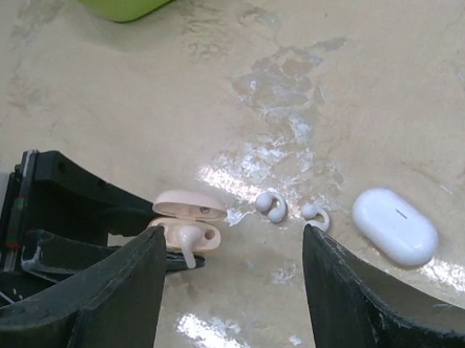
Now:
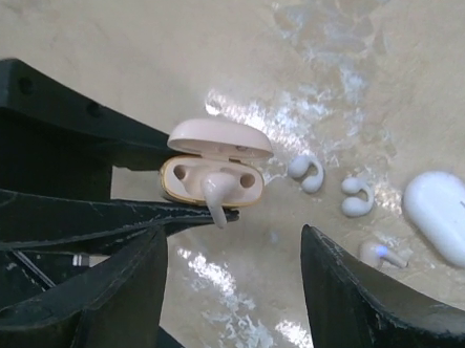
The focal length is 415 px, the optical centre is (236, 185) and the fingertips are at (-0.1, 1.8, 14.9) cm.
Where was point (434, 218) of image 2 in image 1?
[377, 227]
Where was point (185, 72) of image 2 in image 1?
[164, 138]
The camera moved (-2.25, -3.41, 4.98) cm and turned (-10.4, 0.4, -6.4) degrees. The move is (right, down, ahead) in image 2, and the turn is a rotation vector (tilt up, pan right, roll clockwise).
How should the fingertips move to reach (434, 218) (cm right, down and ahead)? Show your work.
Match in image 1: (377, 227)
Lens distortion: small
Corrected for the turn = (377, 227) rotated by (10.4, -0.4, 6.4) degrees = (372, 167)
Parallax in x = 372 - 434 = -62 px
Pixels from centre = 372 - 236 = 136 px
Depth = (focal length × move right - pixels from centre × move ahead) / parallax = (415 × (-2.25) - 136 × 4.98) / (-62) = (-933.75 - 677.28) / (-62) = -1611.03 / (-62) = 26.0 cm
Right of the camera = (x - centre x) × depth / focal length = (434 - 236) × 26.0 / 415 = 12.4 cm
Down from the camera = (y - centre y) × depth / focal length = (218 - 185) × 26.0 / 415 = 2.1 cm
Offset = (right, down, depth) - fingertips = (12.4, 2.1, 26.0) - (-0.1, 1.8, 14.9) = (12.5, 0.3, 11.1) cm
Would closing now pinch that exact spot? no
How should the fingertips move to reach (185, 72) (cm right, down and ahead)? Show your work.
Match in image 1: (164, 138)
Lens distortion: small
Corrected for the turn = (164, 138) rotated by (10.4, -0.4, 6.4) degrees = (168, 51)
Parallax in y = 51 - 72 = -21 px
Pixels from centre = 51 - 185 = -134 px
Depth = (focal length × move down - pixels from centre × move ahead) / parallax = (415 × (-3.41) - (-134) × 4.98) / (-21) = (-1415.15 - (-667.32)) / (-21) = -747.83 / (-21) = 35.6 cm
Right of the camera = (x - centre x) × depth / focal length = (185 - 236) × 35.6 / 415 = -4.4 cm
Down from the camera = (y - centre y) × depth / focal length = (72 - 185) × 35.6 / 415 = -9.7 cm
Offset = (right, down, depth) - fingertips = (-4.4, -9.7, 35.6) - (-0.1, 1.8, 14.9) = (-4.3, -11.5, 20.7) cm
Would closing now pinch that exact spot? no
